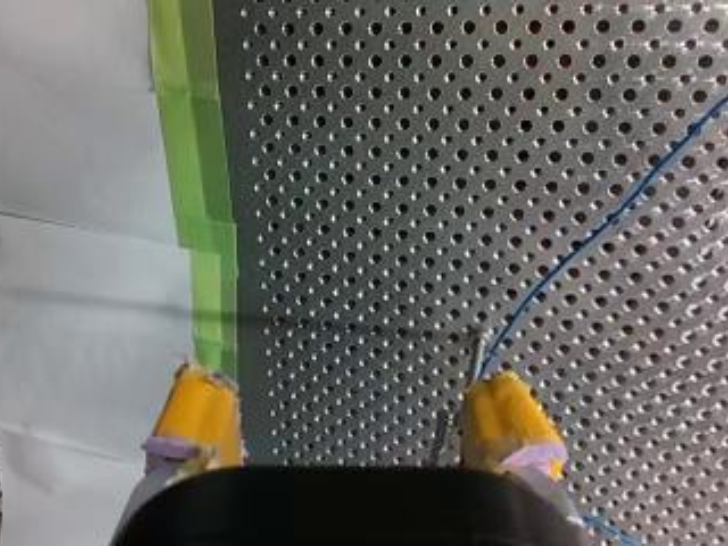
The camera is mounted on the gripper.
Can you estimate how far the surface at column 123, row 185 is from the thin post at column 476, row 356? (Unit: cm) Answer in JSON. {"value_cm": 30.8}
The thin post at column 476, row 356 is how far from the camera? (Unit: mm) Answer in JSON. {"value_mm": 518}
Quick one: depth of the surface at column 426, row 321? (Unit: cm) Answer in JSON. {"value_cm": 52.4}
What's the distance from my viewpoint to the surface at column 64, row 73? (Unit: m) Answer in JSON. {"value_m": 0.522}
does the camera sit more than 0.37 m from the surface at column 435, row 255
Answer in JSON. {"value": true}
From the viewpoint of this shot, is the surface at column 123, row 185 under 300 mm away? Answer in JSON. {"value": false}
